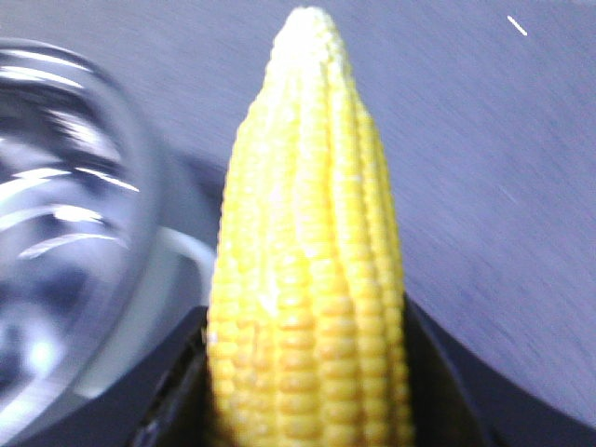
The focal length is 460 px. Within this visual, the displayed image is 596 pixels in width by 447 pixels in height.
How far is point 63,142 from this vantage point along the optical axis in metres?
0.301

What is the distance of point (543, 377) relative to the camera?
0.273 metres

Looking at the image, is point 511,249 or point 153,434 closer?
point 153,434

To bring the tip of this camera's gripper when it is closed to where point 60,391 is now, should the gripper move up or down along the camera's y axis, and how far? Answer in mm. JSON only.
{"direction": "down", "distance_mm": 28}

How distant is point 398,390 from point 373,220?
1.31 inches

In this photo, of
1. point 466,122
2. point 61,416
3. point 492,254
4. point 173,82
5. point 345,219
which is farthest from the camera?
point 173,82

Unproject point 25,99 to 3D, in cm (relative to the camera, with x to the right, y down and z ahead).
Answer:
(-16.6, -7.0, 28.5)

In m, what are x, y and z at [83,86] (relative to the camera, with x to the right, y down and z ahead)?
(-0.121, -0.072, 0.265)

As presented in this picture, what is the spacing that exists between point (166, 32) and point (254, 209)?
0.463 m

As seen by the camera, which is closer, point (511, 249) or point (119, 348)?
point (119, 348)

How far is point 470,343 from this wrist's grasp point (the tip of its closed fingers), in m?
0.208

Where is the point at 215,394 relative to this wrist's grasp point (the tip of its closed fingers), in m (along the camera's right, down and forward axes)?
(-0.018, 0.002, -0.031)

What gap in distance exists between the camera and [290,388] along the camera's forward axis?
79mm

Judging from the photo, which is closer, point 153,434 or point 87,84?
point 153,434

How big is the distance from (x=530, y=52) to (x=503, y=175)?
148mm

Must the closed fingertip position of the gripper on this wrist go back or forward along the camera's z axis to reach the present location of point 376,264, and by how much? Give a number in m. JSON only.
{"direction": "back", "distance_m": 0.024}

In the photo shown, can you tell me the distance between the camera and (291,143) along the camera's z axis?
0.319 feet

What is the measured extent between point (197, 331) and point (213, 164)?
0.306 meters

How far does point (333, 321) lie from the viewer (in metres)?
0.082

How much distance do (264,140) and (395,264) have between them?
0.128 ft

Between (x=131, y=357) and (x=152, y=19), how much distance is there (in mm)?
444

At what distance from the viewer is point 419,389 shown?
0.085m

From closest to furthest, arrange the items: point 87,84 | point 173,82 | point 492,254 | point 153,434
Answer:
point 153,434
point 87,84
point 492,254
point 173,82

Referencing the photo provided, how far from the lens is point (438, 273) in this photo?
0.315 meters

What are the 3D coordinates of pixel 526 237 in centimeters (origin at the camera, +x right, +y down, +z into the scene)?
(16.1, 1.7, 32.1)

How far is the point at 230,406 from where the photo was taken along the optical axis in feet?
0.270

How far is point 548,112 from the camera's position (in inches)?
14.95
